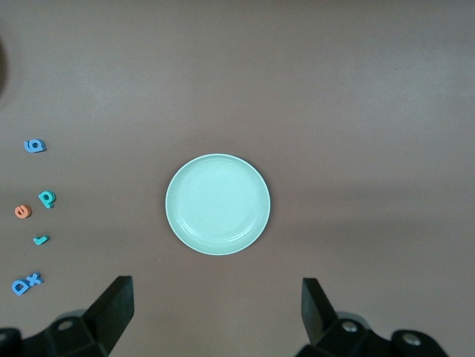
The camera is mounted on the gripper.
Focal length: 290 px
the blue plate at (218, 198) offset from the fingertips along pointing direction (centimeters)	40
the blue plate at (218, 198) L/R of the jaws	left
